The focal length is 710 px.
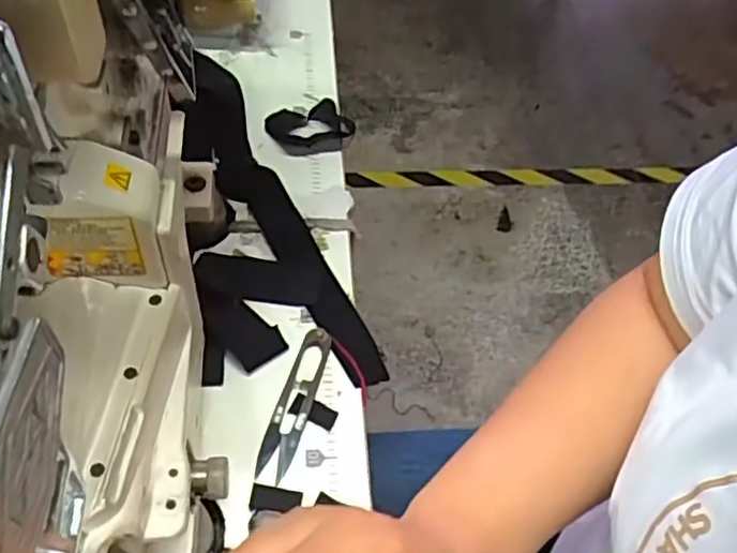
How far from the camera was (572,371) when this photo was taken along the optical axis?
0.404 metres

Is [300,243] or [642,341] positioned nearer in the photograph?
[642,341]

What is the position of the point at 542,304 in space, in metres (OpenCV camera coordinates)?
(0.378, 0.062, 1.556)

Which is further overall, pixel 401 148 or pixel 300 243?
pixel 401 148

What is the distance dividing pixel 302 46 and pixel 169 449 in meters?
0.478

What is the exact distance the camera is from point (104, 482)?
291 mm

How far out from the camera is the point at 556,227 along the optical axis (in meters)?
1.719

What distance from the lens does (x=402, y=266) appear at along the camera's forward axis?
5.447ft

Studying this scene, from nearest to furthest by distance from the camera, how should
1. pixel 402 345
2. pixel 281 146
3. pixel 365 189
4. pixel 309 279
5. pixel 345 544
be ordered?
pixel 345 544
pixel 309 279
pixel 281 146
pixel 402 345
pixel 365 189

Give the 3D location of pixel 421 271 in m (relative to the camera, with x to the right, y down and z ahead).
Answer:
(0.122, -0.011, 1.646)

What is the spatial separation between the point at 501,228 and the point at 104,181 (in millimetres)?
1514

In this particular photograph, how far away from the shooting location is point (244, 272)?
50.0cm

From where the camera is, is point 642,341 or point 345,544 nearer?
point 345,544

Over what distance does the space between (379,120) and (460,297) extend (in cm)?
83.3

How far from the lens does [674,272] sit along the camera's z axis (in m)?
0.376

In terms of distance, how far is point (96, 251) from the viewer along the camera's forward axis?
1.037 feet

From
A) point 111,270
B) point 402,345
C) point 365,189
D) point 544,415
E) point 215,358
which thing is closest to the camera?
point 111,270

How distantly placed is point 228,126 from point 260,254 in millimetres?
118

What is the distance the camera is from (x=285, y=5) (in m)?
0.737

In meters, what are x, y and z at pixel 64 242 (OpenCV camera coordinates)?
(-0.133, -0.015, 0.309)

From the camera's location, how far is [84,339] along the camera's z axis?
315mm

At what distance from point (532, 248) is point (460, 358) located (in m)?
0.383

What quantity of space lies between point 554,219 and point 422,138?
525 mm
